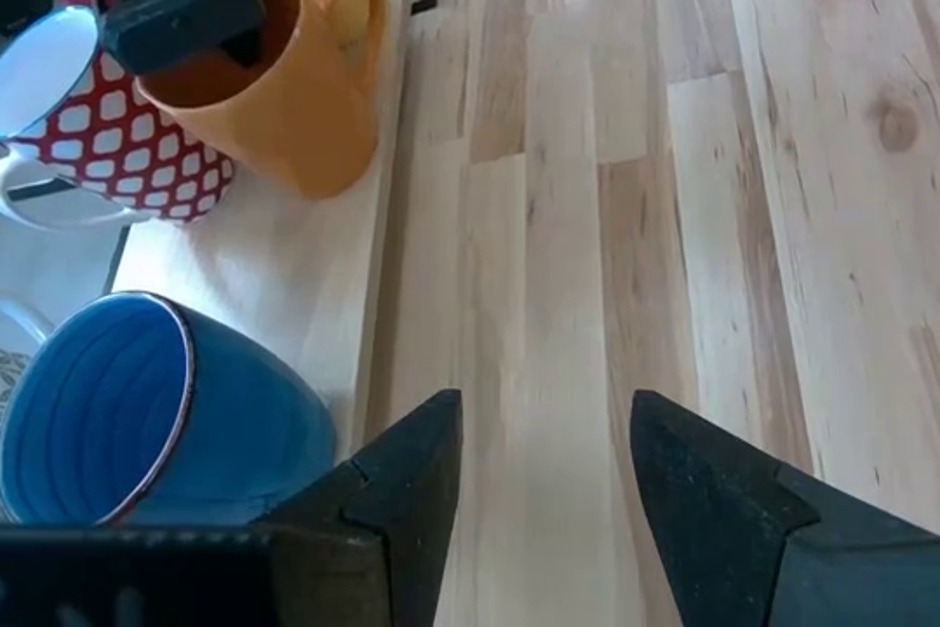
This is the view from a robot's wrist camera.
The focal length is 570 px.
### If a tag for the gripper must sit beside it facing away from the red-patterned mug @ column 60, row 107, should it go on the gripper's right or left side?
Right.

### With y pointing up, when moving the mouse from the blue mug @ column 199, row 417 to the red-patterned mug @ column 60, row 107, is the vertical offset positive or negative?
Positive.

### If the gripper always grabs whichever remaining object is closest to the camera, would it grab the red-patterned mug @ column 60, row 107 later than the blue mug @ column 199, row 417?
Yes.

